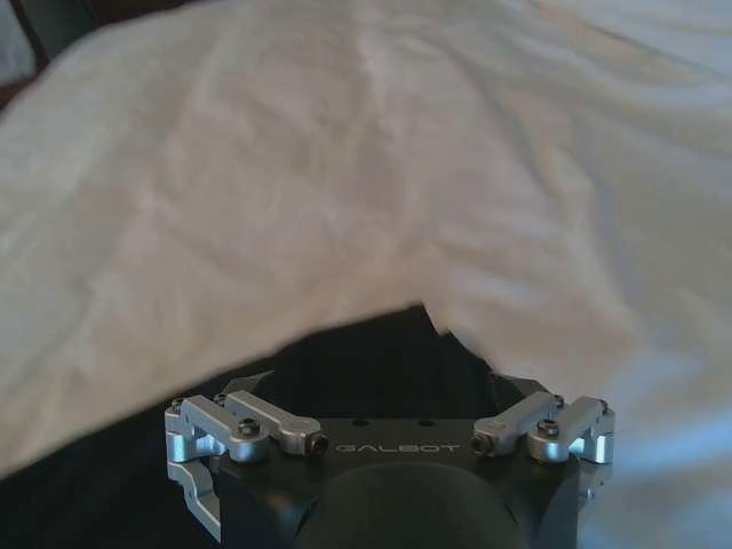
pixel x=117, y=137 distance from lens:
61 centimeters
straight-line distance pixel x=681, y=23 to pixel x=543, y=71:
12 centimeters
distance between pixel x=117, y=137 and pixel x=557, y=126:
56 centimeters
distance between pixel x=284, y=222 and pixel x=90, y=103:
60 centimeters
pixel x=543, y=71/pixel x=284, y=222 farther from lens:
Pixel x=543, y=71
viewer distance to pixel x=90, y=103:
77 centimeters
